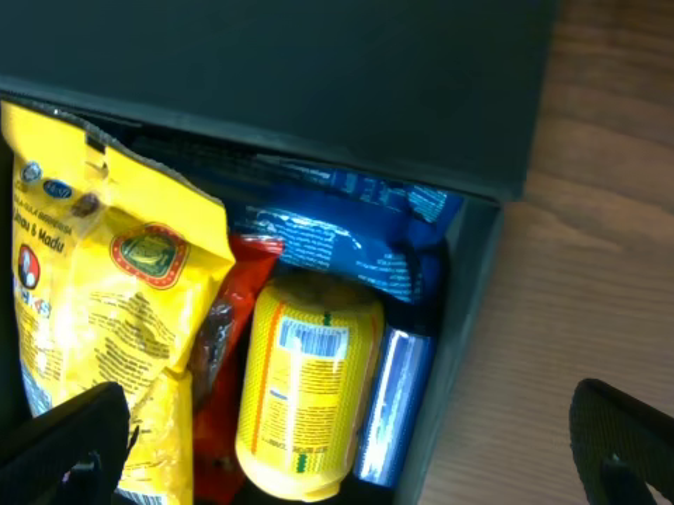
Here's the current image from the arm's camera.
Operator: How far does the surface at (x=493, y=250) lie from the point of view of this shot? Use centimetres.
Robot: 13.3 centimeters.
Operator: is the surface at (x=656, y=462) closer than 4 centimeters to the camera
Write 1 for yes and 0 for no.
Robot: 0
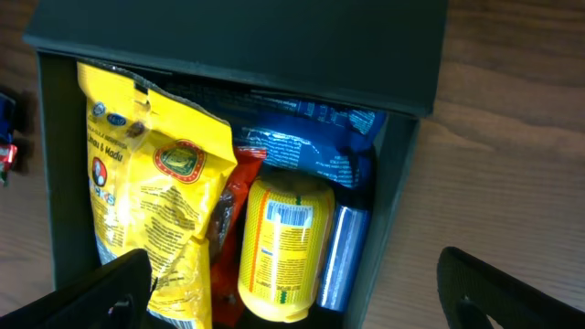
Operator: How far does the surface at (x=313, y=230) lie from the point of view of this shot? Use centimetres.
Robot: 17.8 centimeters.
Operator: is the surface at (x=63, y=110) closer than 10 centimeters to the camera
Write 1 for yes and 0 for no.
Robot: 0
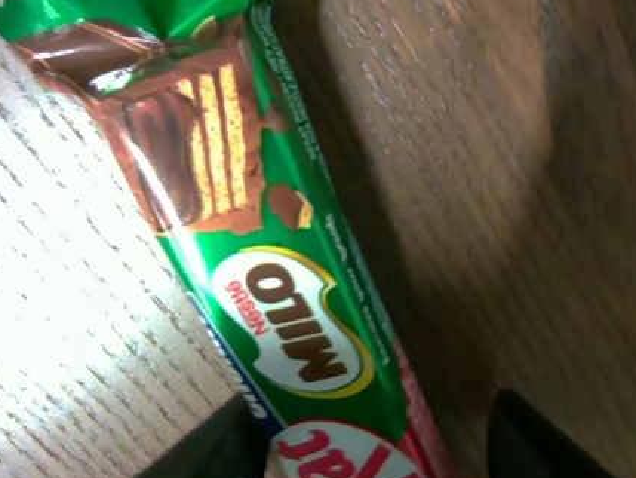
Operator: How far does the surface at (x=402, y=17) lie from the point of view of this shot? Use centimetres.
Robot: 8.0 centimeters.
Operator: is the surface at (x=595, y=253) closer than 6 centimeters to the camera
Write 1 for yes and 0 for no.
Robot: 0
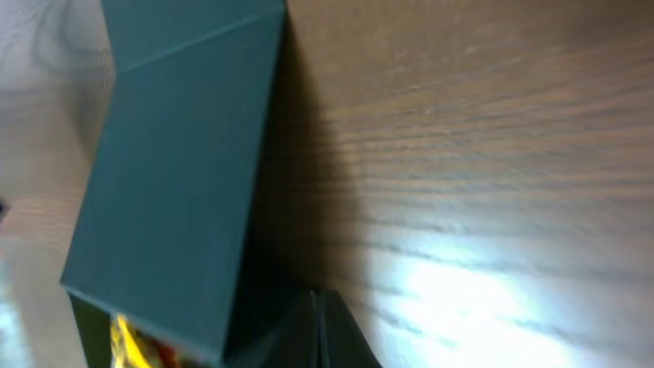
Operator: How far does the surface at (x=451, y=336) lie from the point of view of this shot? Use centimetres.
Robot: 19.0 centimeters.
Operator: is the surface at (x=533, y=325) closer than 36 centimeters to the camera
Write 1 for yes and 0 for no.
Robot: 1
